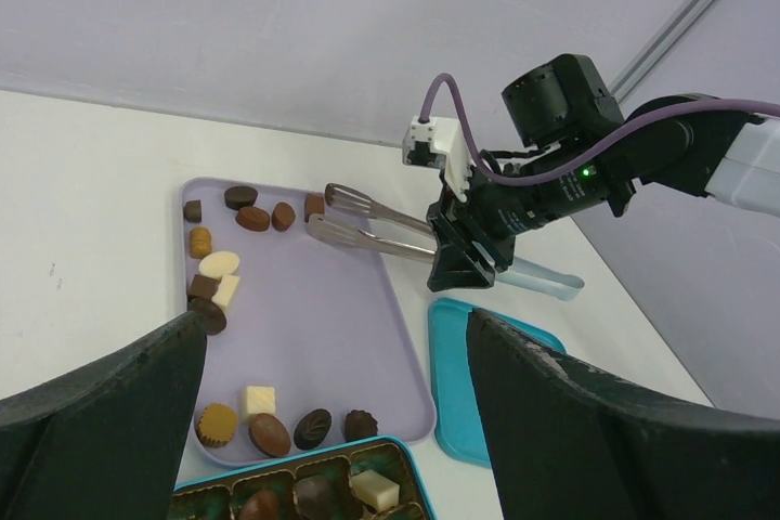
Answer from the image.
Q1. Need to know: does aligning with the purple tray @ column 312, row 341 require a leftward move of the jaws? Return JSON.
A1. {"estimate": true}

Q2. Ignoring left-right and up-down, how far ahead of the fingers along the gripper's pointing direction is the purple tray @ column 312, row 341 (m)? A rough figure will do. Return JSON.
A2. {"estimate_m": 0.14}

